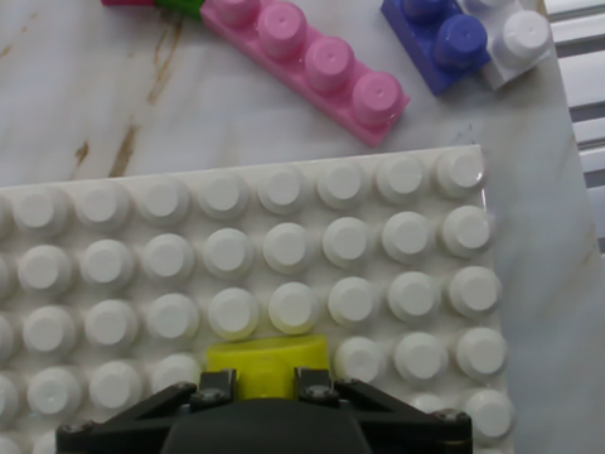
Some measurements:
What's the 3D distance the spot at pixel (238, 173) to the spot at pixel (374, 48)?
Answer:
118 mm
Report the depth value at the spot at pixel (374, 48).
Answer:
342 mm
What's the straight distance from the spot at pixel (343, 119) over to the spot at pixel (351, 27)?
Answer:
61 mm
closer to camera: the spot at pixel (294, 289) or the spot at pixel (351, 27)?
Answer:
the spot at pixel (294, 289)
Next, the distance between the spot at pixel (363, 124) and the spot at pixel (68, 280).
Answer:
179 mm
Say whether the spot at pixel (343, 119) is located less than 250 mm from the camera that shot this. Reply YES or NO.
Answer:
NO
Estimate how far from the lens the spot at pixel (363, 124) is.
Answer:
320 mm
